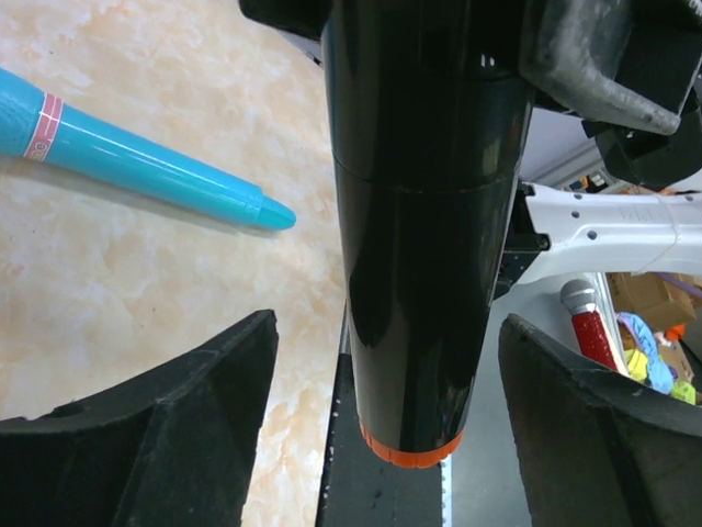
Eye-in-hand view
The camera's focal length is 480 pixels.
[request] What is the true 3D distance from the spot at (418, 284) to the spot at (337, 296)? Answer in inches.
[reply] Roughly 12.5 inches.
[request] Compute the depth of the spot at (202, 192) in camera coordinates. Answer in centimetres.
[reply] 32.2 centimetres or so.
